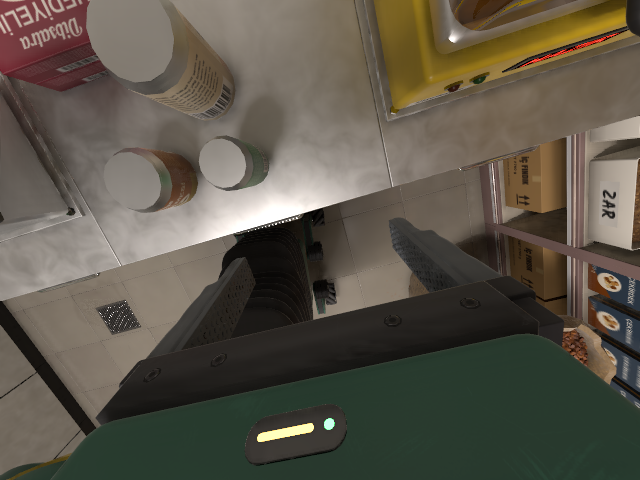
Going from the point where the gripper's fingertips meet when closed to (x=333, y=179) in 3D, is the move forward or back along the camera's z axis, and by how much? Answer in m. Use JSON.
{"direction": "forward", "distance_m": 0.210}

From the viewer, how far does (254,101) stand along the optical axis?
1.193ft

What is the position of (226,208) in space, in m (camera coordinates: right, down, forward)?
(-0.159, -0.053, 0.409)

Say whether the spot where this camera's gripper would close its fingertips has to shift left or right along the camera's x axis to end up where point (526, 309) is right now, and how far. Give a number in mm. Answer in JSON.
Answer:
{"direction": "right", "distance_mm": 61}

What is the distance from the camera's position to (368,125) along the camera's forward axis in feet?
1.225

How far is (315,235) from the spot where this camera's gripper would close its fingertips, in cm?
115.0

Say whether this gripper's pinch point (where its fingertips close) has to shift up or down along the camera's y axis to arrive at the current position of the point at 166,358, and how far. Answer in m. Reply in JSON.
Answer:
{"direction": "down", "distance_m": 0.028}

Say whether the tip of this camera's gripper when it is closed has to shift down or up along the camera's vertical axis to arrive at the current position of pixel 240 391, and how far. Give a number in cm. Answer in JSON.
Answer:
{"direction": "down", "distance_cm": 2.7}

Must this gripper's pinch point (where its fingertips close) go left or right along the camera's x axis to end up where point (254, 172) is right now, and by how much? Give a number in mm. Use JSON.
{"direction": "left", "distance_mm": 82}

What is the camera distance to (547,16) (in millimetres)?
213

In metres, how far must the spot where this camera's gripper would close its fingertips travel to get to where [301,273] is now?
0.703

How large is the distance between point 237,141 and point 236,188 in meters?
0.054

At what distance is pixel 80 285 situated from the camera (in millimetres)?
1414

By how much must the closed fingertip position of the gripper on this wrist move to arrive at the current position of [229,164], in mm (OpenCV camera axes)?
(-104, -97, 94)

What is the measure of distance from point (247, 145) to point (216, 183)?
0.203ft

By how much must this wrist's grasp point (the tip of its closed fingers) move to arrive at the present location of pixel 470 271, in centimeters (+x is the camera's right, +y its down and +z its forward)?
(5.9, 0.2, -9.2)

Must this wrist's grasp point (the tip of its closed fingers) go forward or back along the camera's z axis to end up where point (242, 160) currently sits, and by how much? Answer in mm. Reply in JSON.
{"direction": "forward", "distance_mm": 92}

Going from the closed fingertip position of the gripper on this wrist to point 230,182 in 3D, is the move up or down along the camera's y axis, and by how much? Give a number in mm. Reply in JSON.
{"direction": "up", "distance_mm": 78}

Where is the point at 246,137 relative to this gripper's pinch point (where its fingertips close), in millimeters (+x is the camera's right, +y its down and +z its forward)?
(-115, -170, 192)

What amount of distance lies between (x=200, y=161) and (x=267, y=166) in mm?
112
